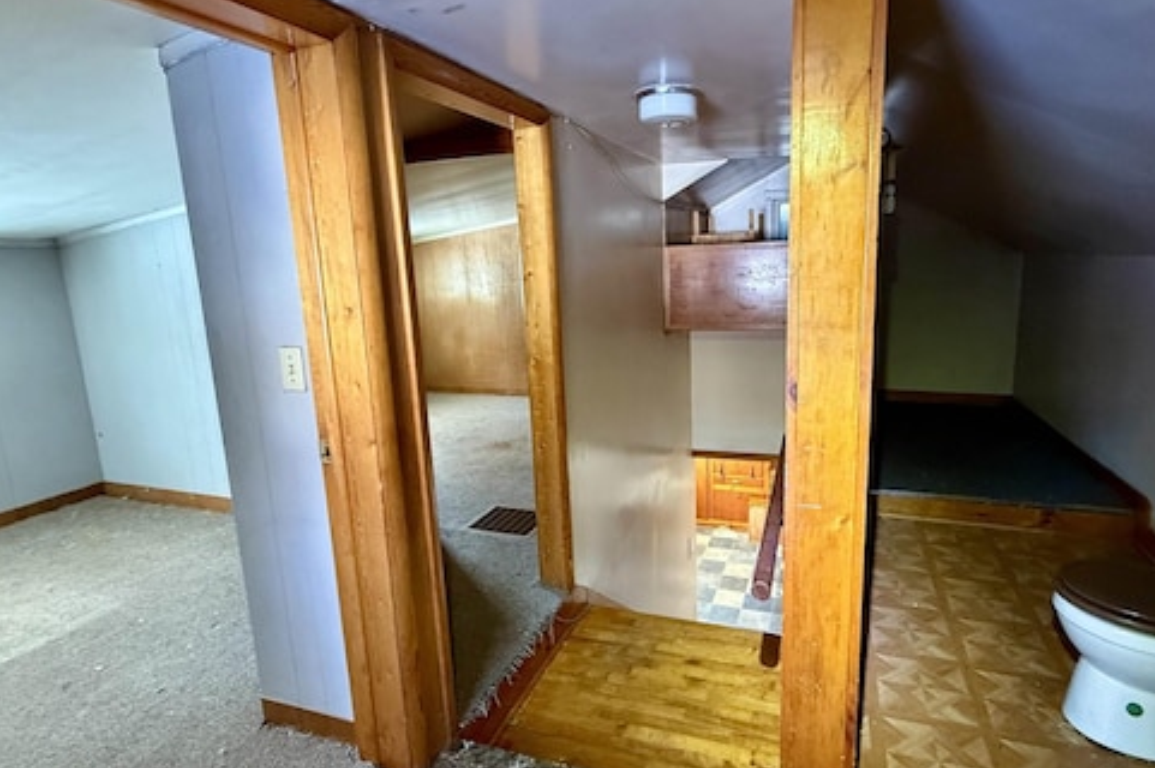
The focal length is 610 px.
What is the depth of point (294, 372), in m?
1.586
